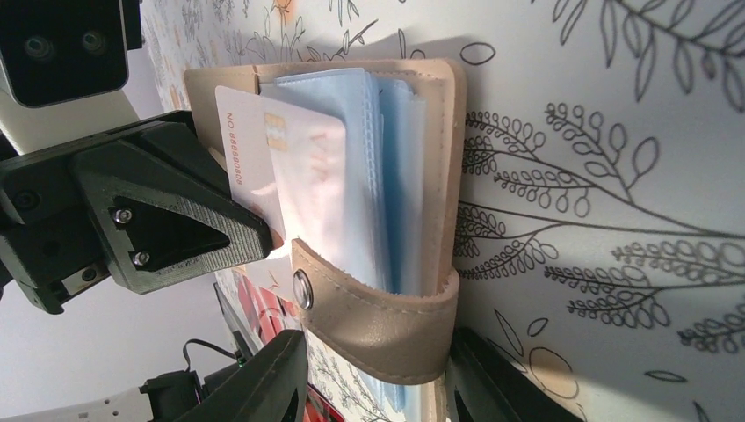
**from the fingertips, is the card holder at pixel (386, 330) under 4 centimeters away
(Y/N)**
Y

